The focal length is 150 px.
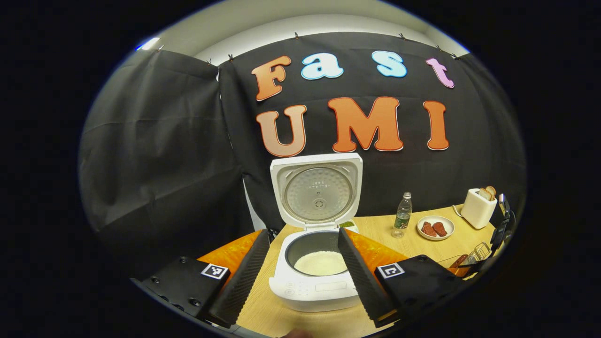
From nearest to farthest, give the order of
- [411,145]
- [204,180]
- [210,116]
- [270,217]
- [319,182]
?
1. [319,182]
2. [411,145]
3. [204,180]
4. [210,116]
5. [270,217]

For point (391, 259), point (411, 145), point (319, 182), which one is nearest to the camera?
point (391, 259)

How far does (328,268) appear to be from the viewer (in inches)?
14.28

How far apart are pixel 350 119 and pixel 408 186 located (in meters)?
0.517

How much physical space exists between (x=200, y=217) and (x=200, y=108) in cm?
76.4

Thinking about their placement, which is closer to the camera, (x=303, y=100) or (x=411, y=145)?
(x=411, y=145)

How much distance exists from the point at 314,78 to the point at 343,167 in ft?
2.202

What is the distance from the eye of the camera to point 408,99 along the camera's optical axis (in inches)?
21.14

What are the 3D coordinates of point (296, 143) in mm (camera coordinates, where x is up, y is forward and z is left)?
(182, 861, 26)

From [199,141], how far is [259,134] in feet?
1.369

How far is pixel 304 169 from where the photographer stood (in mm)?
394

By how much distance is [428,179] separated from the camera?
1.984 ft

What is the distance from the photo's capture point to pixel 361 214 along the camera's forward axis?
0.801 metres

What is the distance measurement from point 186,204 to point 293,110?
0.818 m

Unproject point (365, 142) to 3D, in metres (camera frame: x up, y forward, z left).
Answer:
(0.162, 0.693, -0.325)

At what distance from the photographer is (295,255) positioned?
408mm

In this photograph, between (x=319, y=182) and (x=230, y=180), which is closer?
(x=319, y=182)

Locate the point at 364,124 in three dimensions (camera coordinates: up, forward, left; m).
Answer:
(0.267, 0.667, -0.320)

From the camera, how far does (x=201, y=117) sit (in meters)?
0.741

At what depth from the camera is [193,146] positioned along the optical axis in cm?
67.7

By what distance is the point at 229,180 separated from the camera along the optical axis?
3.108ft

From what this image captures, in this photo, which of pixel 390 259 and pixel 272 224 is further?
pixel 272 224

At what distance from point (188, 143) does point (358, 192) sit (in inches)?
33.40
